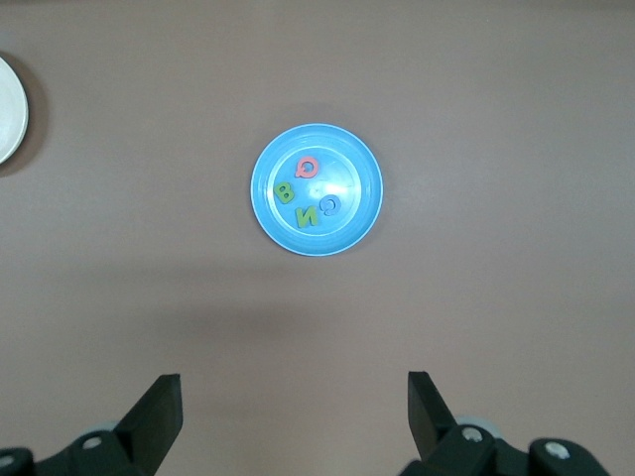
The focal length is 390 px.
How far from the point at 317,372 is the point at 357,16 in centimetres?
56.0

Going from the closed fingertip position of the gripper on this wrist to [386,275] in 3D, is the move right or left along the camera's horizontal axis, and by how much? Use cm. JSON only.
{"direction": "right", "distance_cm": 11.6}

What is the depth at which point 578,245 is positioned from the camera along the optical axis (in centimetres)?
60.1

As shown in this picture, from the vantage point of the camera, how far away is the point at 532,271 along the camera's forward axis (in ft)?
1.98

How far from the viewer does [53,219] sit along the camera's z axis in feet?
1.98

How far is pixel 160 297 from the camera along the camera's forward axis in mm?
610

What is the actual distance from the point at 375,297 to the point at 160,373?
14.44 inches

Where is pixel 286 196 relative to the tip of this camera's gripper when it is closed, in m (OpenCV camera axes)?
(-0.041, -0.125, 0.428)

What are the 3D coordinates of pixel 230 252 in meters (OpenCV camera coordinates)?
(-0.140, 0.020, 0.605)

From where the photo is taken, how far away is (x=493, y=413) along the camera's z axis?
2.018 feet

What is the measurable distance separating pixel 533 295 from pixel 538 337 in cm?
7.0

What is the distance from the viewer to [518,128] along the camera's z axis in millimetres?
592

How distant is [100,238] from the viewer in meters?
0.61

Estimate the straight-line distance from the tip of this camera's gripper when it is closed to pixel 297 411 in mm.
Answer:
504

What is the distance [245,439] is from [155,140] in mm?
501

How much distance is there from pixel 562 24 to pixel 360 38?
1.016ft

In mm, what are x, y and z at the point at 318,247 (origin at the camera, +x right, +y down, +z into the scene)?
(-1, 12, 588)

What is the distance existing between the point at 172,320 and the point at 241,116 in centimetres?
34.1

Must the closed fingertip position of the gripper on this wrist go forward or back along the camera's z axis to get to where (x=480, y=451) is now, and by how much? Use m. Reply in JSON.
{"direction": "back", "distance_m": 0.068}

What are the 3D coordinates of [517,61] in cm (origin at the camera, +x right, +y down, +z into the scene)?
(30.5, -27.4, 58.7)

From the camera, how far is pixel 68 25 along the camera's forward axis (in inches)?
23.19

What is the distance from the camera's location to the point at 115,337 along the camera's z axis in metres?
0.61
